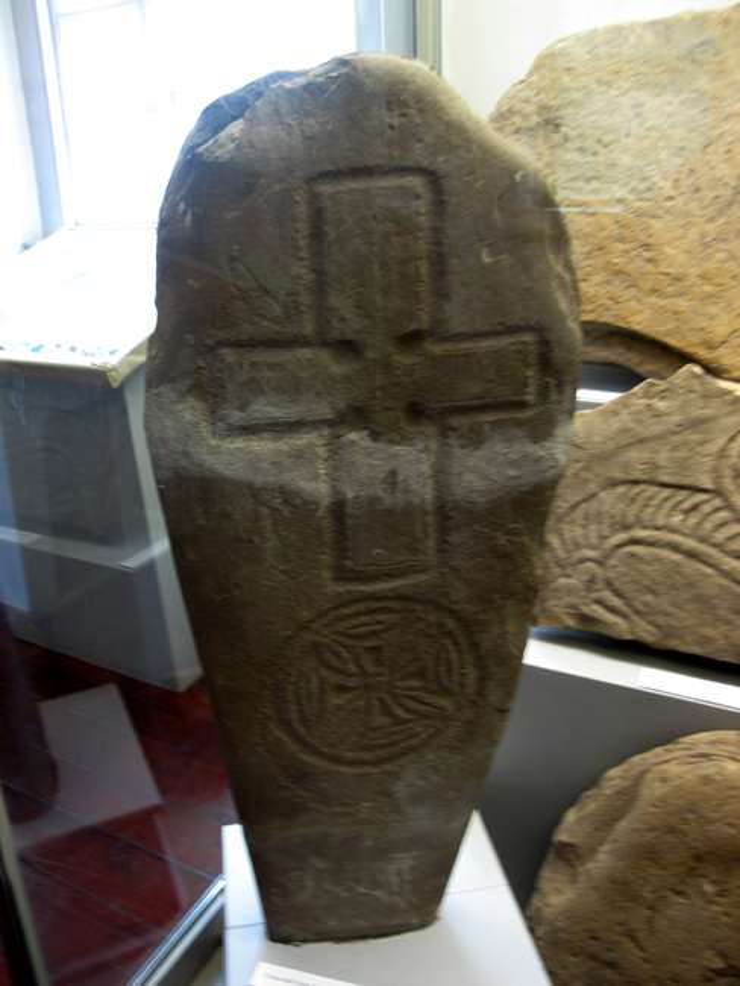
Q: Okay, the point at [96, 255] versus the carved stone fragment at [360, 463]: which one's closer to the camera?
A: carved stone fragment at [360, 463]
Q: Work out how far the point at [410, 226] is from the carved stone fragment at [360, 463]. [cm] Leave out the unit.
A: 25
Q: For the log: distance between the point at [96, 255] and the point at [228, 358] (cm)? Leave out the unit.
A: 63
